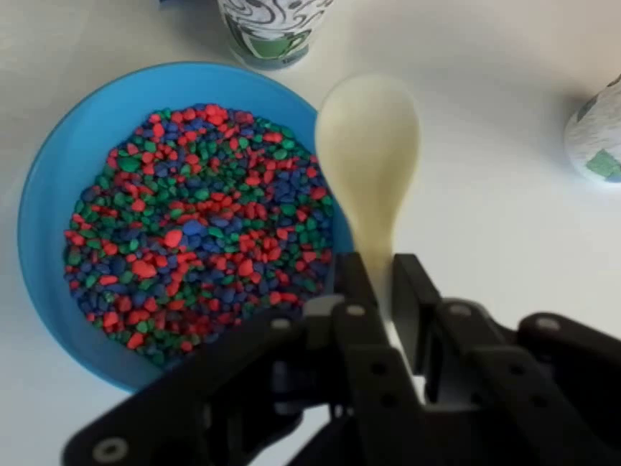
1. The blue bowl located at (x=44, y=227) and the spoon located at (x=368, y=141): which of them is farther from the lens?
blue bowl
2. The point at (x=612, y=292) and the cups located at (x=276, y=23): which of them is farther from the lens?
point at (x=612, y=292)
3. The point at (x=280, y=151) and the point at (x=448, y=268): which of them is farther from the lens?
point at (x=448, y=268)
